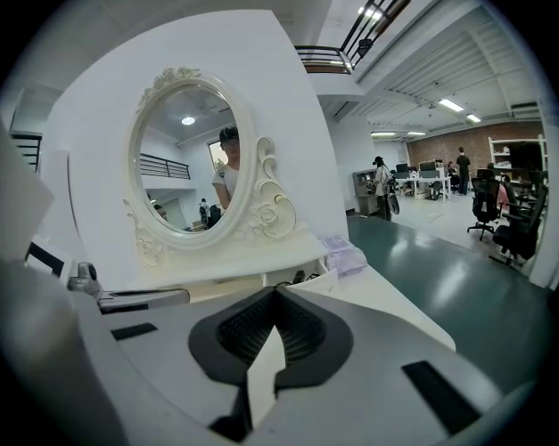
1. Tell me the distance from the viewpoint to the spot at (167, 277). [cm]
35.3 cm, roughly.
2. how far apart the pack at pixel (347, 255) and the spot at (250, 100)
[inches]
My estimate is 21.8 in.
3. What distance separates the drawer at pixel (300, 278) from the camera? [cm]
31.2 cm or so.
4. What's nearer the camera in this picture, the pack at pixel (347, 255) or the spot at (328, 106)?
Closer: the pack at pixel (347, 255)
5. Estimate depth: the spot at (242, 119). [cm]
That's 32.8 cm.
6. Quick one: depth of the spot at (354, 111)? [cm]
Roughly 243.4 cm from the viewpoint.
